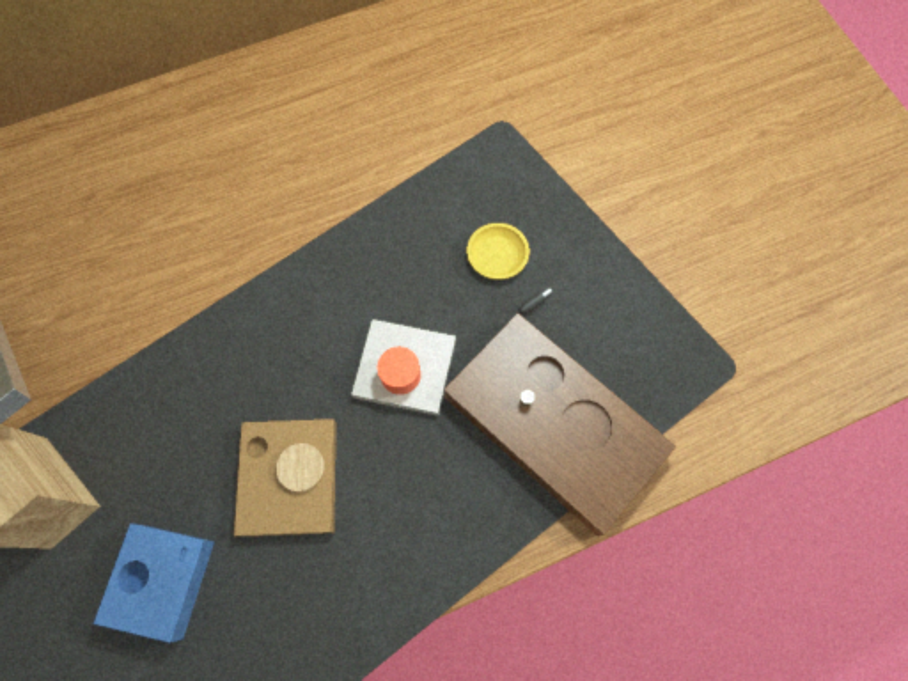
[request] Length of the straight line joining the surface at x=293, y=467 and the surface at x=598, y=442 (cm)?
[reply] About 27.0 centimetres.
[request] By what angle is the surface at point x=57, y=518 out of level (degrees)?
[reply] About 90°.
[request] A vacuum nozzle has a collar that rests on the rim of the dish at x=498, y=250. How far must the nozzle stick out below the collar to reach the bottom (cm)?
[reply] About 1.0 centimetres.
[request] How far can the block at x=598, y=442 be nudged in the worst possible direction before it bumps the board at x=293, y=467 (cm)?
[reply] About 10.3 centimetres.
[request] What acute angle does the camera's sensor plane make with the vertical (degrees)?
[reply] About 71°.
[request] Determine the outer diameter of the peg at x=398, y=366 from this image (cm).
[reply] About 3.8 centimetres.
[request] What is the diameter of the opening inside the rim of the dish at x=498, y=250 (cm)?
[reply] About 5.5 centimetres.
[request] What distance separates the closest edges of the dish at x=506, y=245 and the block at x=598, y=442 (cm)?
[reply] About 4.4 centimetres.
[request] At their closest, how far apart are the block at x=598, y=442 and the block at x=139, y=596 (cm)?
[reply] About 24.0 centimetres.
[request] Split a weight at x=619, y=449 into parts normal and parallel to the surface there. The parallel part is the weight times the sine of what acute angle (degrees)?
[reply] About 0°.
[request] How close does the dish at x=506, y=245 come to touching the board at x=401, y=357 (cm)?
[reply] About 6.9 centimetres.
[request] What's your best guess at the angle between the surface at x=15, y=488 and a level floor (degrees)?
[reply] About 1°.
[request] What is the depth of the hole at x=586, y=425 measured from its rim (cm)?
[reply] About 0.6 centimetres.
